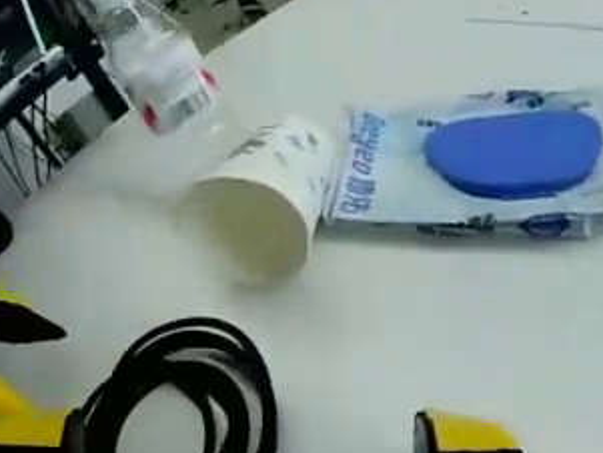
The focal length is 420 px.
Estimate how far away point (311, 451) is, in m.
0.144
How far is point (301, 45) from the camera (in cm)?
50.4
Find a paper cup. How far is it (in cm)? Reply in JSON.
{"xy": [257, 207], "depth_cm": 19.1}
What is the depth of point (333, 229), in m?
0.230
